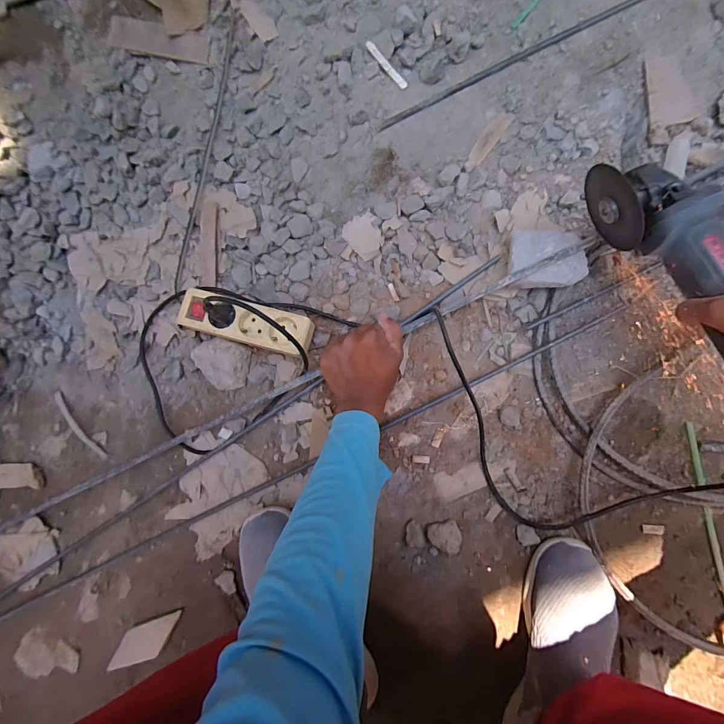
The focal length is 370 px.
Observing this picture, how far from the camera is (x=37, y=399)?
575 millimetres

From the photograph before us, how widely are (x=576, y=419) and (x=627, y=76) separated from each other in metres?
0.490

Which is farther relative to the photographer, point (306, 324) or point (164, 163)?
point (164, 163)

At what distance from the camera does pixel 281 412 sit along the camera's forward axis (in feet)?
1.771

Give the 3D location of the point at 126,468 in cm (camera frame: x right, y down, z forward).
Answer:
(-33.4, 15.0, 53.0)

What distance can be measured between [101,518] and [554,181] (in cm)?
82.0

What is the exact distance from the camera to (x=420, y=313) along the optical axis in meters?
0.511

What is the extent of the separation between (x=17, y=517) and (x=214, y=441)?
0.308 m

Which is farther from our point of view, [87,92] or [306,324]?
[87,92]

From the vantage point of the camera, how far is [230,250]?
0.545 meters

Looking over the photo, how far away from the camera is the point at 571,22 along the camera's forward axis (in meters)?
0.507

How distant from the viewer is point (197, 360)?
0.549 m

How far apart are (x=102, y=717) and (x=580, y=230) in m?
0.685

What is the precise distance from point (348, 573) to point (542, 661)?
31.2 cm

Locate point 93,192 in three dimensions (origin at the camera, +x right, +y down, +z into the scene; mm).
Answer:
(-408, -259, 558)

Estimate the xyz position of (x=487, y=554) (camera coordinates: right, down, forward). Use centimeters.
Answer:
(16.8, 25.6, 49.7)

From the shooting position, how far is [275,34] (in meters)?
0.530

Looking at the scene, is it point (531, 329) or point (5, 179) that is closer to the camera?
point (531, 329)

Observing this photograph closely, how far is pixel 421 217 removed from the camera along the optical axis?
1.717 ft

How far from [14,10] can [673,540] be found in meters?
1.173

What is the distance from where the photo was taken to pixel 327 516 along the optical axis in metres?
0.329
